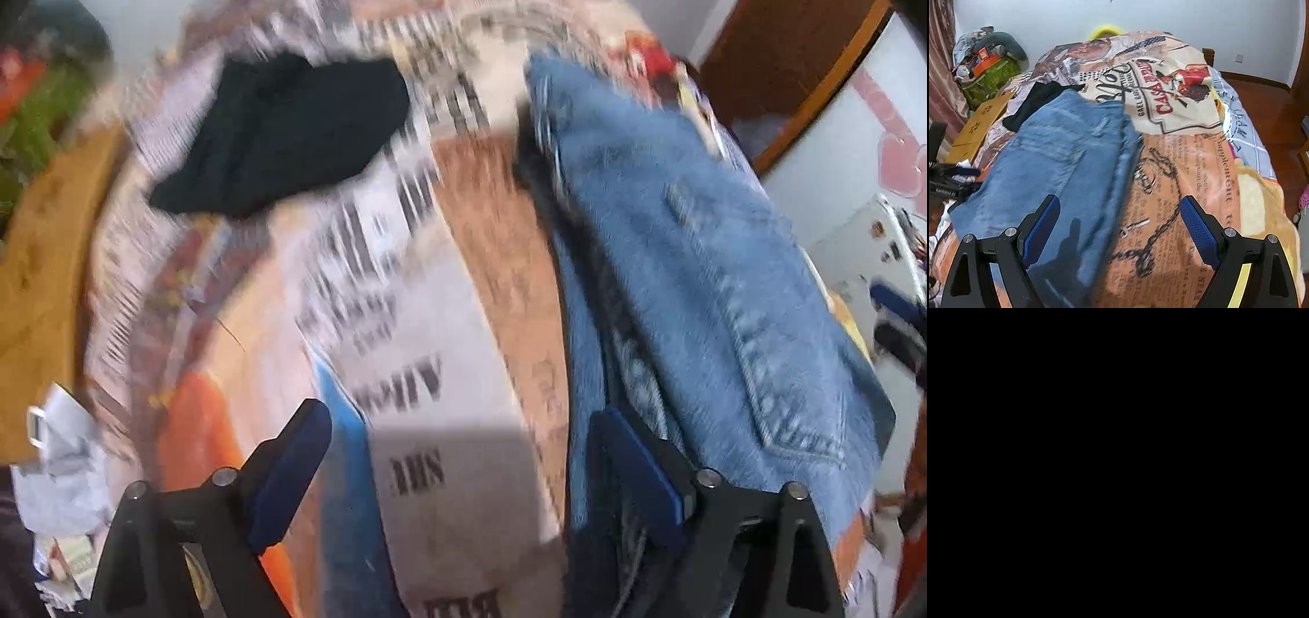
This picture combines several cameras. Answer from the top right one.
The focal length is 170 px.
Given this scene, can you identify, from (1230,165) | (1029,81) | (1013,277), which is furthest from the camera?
(1029,81)

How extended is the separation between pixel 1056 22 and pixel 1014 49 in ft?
1.61

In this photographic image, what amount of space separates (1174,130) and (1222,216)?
0.20 metres

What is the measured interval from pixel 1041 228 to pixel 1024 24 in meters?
1.80

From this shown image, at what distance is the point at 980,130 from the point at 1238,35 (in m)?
2.03

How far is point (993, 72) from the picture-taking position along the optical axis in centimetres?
107.6

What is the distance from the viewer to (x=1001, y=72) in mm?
1170

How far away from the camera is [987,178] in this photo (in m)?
0.16

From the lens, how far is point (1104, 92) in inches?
14.30

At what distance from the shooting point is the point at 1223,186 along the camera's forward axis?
0.23m

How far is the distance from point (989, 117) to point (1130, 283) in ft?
2.85

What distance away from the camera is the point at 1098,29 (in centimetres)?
114.4

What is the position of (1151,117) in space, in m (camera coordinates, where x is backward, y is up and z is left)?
(-0.352, 0.079, -0.070)

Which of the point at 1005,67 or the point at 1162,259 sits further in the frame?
the point at 1005,67

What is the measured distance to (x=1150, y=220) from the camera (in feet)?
0.63

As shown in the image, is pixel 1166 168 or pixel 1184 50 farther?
pixel 1184 50

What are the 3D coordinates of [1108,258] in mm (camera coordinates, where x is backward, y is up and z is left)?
(-147, -106, 10)

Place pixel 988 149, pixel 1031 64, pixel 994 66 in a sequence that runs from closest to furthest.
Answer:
1. pixel 988 149
2. pixel 994 66
3. pixel 1031 64

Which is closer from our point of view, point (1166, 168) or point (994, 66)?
point (1166, 168)

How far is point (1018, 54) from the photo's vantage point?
123.3cm

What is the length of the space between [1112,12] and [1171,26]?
506 mm

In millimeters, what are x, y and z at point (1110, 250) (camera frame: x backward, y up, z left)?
(-155, -101, 9)

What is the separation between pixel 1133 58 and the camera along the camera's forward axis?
52.4cm
